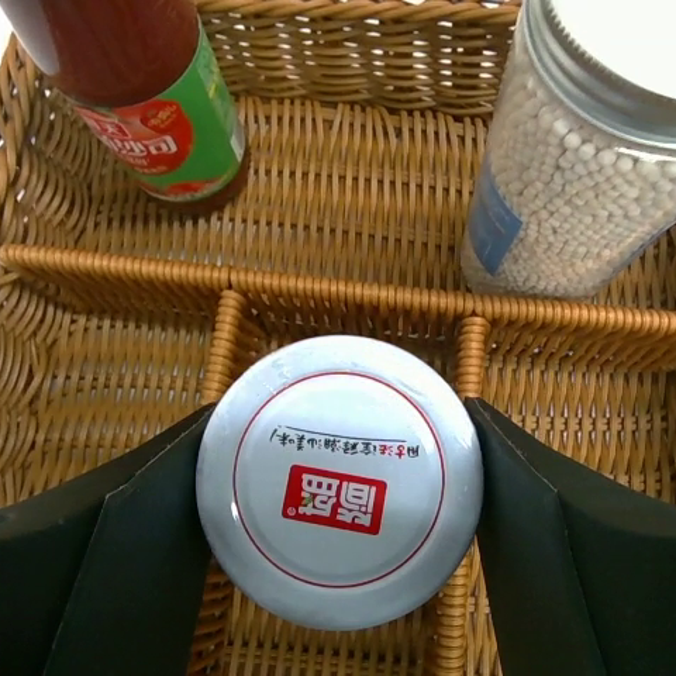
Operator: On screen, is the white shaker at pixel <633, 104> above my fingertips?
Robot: yes
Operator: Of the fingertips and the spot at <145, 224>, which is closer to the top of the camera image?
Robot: the spot at <145, 224>
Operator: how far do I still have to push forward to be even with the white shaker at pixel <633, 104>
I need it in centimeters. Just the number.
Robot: 1.3
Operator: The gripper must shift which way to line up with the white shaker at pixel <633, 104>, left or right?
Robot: right
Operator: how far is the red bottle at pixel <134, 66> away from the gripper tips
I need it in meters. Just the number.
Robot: 0.119
